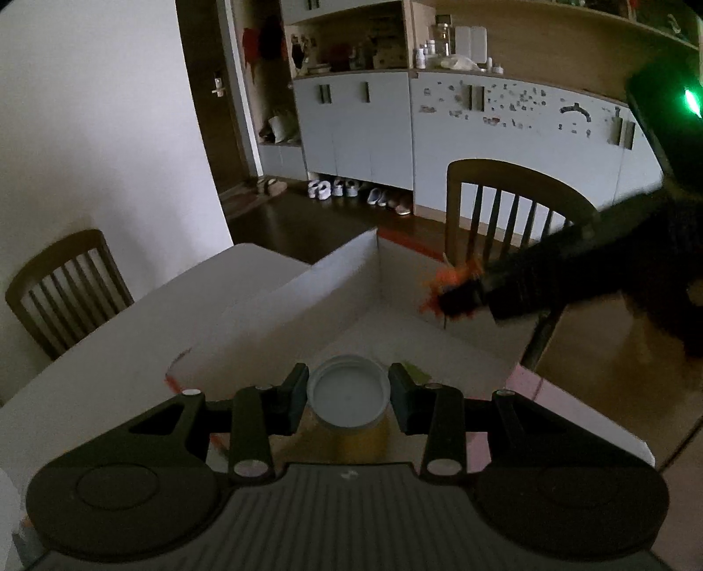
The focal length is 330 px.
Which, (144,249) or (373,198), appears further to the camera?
(373,198)

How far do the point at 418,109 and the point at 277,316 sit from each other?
179.1 cm

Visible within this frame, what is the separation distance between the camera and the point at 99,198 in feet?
2.778

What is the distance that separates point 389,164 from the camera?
202.3cm

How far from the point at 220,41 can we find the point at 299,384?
324.2 centimetres

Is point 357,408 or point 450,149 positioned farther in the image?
point 450,149

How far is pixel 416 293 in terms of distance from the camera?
1.258ft

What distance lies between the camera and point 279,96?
8.192 feet

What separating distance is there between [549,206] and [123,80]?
4.425ft

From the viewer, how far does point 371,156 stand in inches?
81.83

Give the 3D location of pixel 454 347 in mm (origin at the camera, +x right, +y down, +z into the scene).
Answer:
(123, 64, 363)

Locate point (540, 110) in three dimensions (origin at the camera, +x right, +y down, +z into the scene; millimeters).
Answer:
(938, -886, 1221)

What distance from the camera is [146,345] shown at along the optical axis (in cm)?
41.5

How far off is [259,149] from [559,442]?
10.289ft

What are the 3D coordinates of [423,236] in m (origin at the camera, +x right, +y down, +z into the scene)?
(0.459, -0.340, 1.968)

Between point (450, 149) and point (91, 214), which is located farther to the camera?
point (450, 149)

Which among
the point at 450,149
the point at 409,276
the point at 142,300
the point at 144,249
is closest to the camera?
the point at 409,276

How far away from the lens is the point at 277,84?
2.422 metres

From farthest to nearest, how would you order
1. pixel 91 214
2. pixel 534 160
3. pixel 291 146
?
pixel 291 146 > pixel 534 160 > pixel 91 214

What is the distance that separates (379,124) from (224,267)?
68.06 inches

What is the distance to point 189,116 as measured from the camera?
99.2 cm

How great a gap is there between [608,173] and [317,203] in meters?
2.031

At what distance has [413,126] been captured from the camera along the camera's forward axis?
5.741 ft
